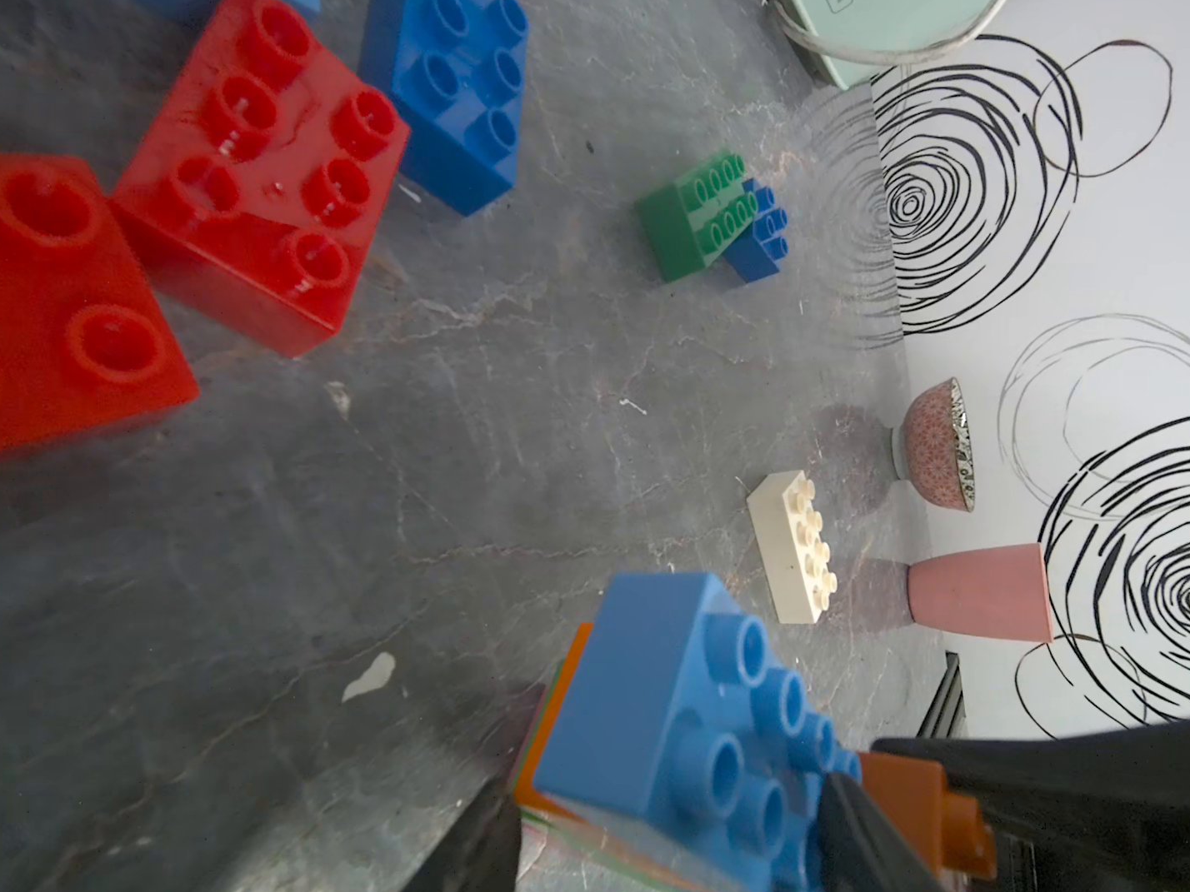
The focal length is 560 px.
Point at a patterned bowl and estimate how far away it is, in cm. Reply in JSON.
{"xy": [938, 446], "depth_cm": 48.0}
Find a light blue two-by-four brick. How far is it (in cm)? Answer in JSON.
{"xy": [674, 714], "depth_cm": 7.0}
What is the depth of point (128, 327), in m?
0.073
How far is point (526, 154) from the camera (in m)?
0.170
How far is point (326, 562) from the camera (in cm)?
11.0
